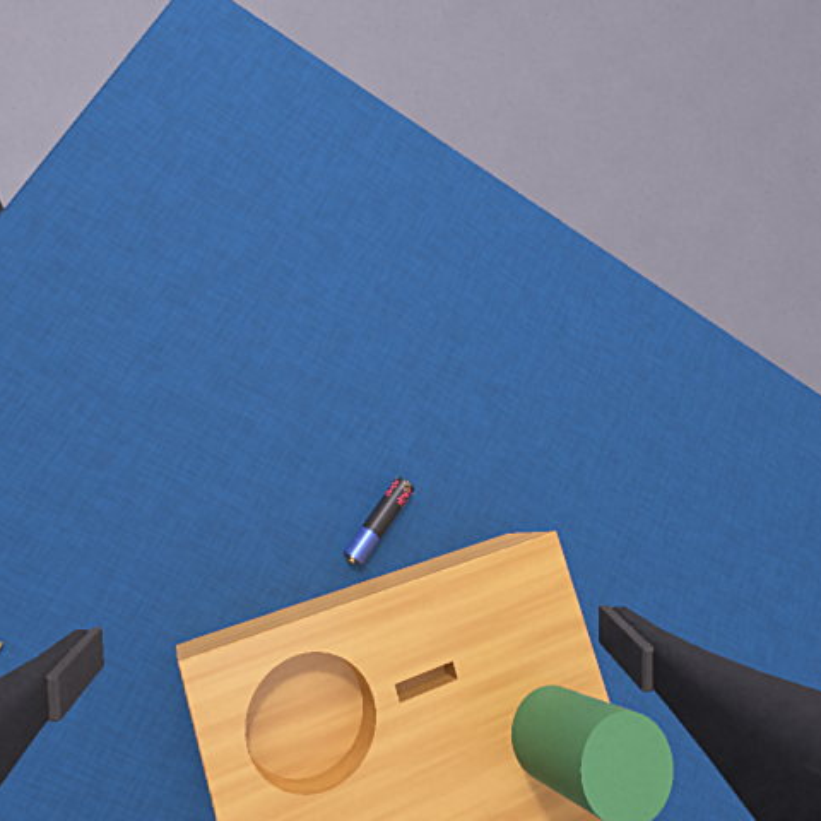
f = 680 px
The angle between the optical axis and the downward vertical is 23 degrees.
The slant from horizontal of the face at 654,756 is 0 degrees.
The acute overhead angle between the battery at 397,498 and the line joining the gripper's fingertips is 51 degrees.
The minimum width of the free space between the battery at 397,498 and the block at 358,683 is 0.008 m.
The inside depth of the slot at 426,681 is 0.013 m.
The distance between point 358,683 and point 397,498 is 0.082 m.
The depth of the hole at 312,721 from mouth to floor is 0.019 m.
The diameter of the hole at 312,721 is 0.050 m.
